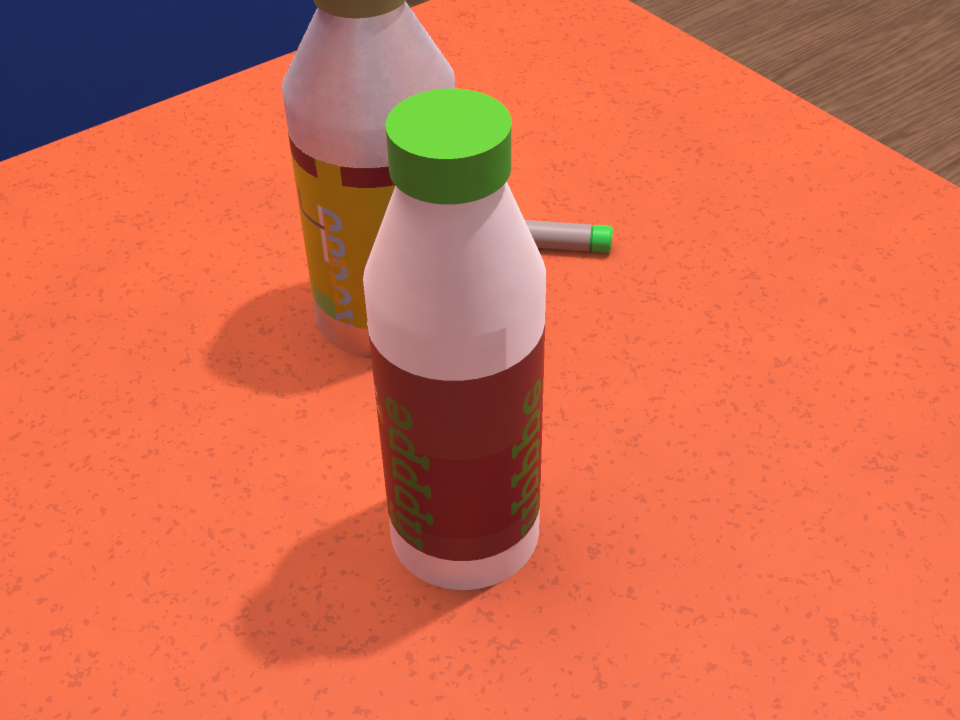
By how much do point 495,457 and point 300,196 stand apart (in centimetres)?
13.5

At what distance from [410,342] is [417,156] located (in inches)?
2.05

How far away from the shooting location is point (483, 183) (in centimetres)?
28.9

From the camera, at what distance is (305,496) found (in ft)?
1.349

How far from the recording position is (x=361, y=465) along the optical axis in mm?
421

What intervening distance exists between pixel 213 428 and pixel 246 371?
0.030 m

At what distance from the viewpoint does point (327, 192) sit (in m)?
0.409

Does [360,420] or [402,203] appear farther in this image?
[360,420]

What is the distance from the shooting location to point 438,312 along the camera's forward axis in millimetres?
305

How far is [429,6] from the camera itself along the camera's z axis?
2.130 feet

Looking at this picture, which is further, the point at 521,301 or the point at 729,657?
the point at 729,657

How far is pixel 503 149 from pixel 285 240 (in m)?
0.237

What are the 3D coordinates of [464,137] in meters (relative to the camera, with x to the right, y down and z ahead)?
(-0.004, -0.052, 0.287)

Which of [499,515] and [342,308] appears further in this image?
[342,308]

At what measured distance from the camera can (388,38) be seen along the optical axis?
0.382m

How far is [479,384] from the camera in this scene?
320 millimetres

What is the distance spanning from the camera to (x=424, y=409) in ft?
1.077

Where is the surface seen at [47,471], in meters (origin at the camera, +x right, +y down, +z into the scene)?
(-0.148, 0.038, 0.421)

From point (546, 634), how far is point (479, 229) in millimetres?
138

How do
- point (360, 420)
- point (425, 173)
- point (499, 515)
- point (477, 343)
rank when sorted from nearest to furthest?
point (425, 173) < point (477, 343) < point (499, 515) < point (360, 420)

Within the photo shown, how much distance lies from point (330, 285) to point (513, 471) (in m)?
0.123

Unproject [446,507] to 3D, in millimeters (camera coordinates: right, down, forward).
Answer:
(-10, 43, 355)

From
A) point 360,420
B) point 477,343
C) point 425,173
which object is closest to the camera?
point 425,173
